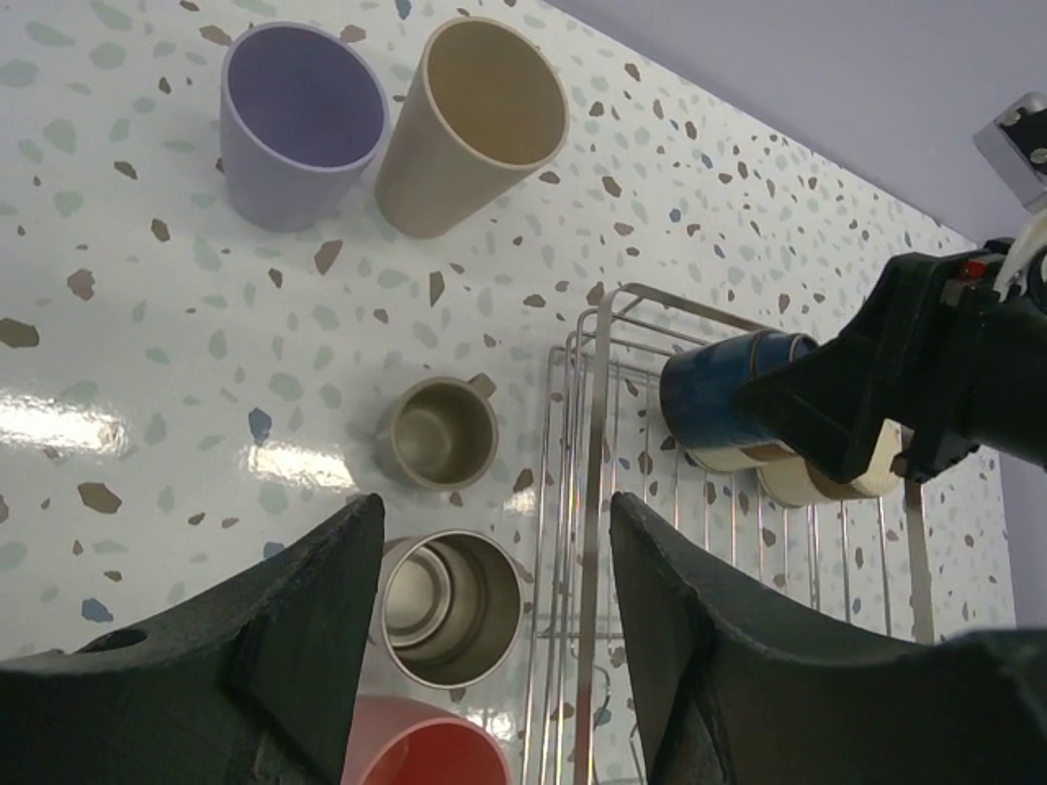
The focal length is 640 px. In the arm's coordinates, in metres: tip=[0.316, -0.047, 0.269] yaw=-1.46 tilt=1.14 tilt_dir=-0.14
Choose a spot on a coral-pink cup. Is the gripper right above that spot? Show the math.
Coral-pink cup: pixel (445, 744)
Going straight down, the gripper lands at: (300, 529)
Offset right in the image ≈ 0.067 m
Offset up in the image ≈ -0.106 m
Image right, in the arm's axes = (cos(yaw), sin(yaw)) = (cos(-1.46), sin(-1.46)) = (0.111, -0.994)
Image up, in the arm's axes = (-sin(yaw), cos(yaw)) = (0.994, 0.111)
Move = offset right * image right + offset up * image up = 0.067 * (0.111, -0.994) + (-0.106) * (0.994, 0.111) = (-0.098, -0.078) m
Goal = tip + move = (0.316, -0.047) + (-0.098, -0.078) = (0.218, -0.125) m
Distance to move = sqrt((-0.098)^2 + (-0.078)^2) = 0.125 m
Lined up (within 0.02 m)? 0.125 >= 0.02, so no
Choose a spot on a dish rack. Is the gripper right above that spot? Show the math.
Dish rack: pixel (594, 458)
Going straight down, the gripper lands at: (300, 529)
Offset right in the image ≈ 0.132 m
Offset up in the image ≈ 0.039 m
Image right, in the arm's axes = (cos(yaw), sin(yaw)) = (cos(-1.46), sin(-1.46)) = (0.111, -0.994)
Image up, in the arm's axes = (-sin(yaw), cos(yaw)) = (0.994, 0.111)
Move = offset right * image right + offset up * image up = 0.132 * (0.111, -0.994) + 0.039 * (0.994, 0.111) = (0.053, -0.127) m
Goal = tip + move = (0.316, -0.047) + (0.053, -0.127) = (0.369, -0.174) m
Distance to move = sqrt(0.053^2 + (-0.127)^2) = 0.138 m
Lined up (within 0.02 m)? 0.138 >= 0.02, so no
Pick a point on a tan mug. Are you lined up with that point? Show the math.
Tan mug: pixel (481, 123)
Going straight down, the gripper lands at: (300, 529)
Offset right in the image ≈ 0.074 m
Offset up in the image ≈ 0.246 m
Image right, in the arm's axes = (cos(yaw), sin(yaw)) = (cos(-1.46), sin(-1.46)) = (0.111, -0.994)
Image up, in the arm's axes = (-sin(yaw), cos(yaw)) = (0.994, 0.111)
Move = offset right * image right + offset up * image up = 0.074 * (0.111, -0.994) + 0.246 * (0.994, 0.111) = (0.253, -0.046) m
Goal = tip + move = (0.316, -0.047) + (0.253, -0.046) = (0.569, -0.093) m
Distance to move = sqrt(0.253^2 + (-0.046)^2) = 0.257 m
Lined up (within 0.02 m)? 0.257 >= 0.02, so no
